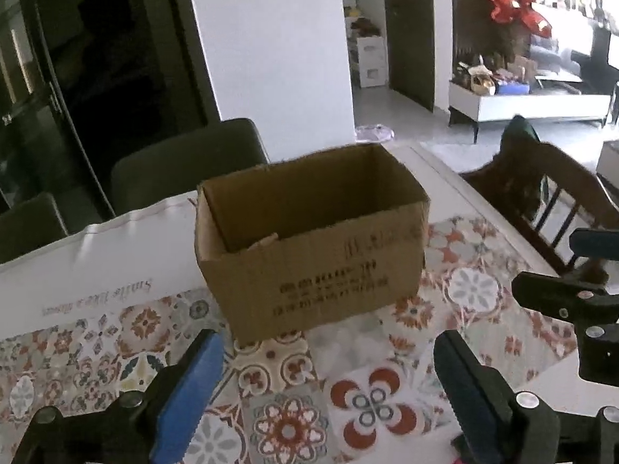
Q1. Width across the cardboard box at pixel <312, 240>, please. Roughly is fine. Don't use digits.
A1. Twenty-two centimetres

